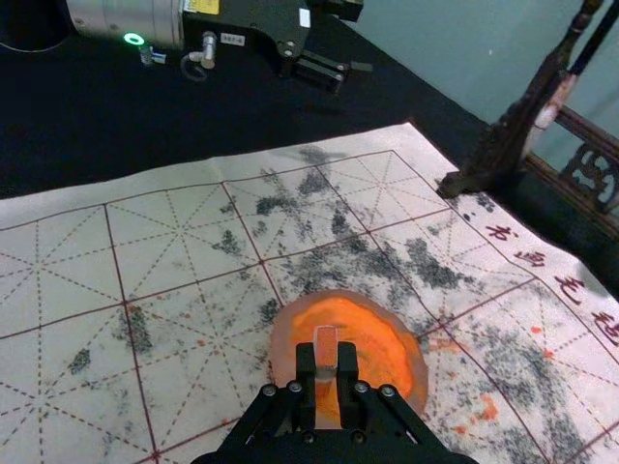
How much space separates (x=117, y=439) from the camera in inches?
7.85

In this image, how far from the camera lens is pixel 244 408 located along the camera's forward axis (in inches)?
8.59

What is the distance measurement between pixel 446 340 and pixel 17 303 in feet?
0.938

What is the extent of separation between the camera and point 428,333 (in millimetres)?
266

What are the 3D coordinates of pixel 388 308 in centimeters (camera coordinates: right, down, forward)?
(5.9, 5.6, 27.7)

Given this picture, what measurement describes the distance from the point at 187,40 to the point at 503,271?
0.313 metres

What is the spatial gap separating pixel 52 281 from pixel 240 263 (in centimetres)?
12.8

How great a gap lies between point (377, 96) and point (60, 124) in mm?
374

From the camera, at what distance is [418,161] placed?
0.413 metres

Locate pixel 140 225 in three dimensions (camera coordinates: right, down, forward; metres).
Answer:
(-0.132, -0.005, 0.301)

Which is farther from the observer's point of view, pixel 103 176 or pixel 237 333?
pixel 103 176

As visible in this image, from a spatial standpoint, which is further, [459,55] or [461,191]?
[459,55]

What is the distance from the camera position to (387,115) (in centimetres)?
47.8

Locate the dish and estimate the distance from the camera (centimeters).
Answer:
(281,340), 23.6 centimeters

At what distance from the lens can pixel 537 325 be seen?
27.3 centimetres

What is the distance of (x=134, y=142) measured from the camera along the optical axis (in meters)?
0.372

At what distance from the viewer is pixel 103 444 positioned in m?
0.197

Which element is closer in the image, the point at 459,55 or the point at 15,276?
the point at 15,276

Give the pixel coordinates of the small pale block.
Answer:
(326,344)
